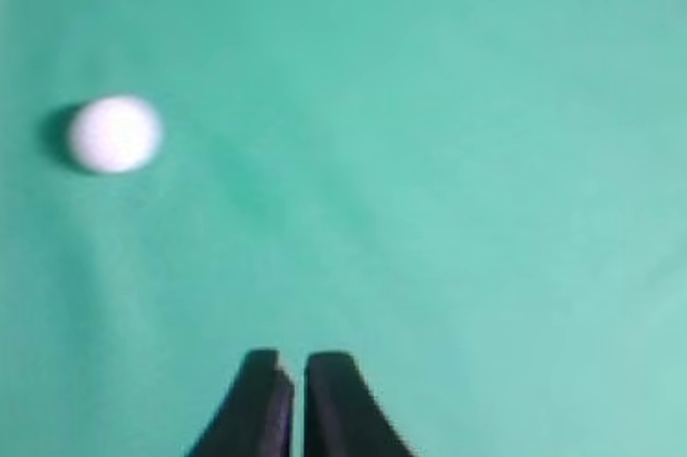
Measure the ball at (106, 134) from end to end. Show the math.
Actual span ≈ 5.0 cm
Edge pixels: (69, 134), (163, 134)
Span in pixels = 163 − 69 = 94 px
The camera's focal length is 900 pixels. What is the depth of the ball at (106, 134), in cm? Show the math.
Depth = focal length × actual span ÷ span in pixels = 900 × 5.0 ÷ 94 = 47.9 cm
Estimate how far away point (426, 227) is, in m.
0.47
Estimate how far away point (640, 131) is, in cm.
47.9
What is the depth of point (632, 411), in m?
0.43
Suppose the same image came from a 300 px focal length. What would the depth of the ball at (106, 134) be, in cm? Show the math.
Depth = focal length × actual span ÷ span in pixels = 300 × 5.0 ÷ 94 = 16.0 cm
